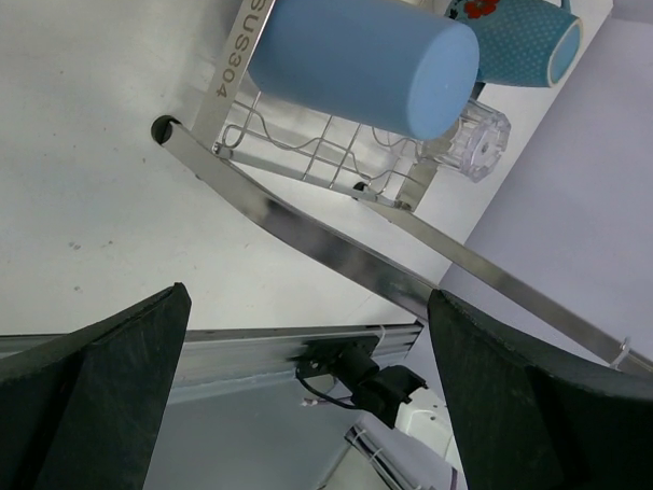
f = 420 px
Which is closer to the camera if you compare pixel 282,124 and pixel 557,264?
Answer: pixel 282,124
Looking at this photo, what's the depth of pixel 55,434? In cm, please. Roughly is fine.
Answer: around 8 centimeters
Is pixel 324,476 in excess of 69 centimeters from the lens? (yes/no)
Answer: yes
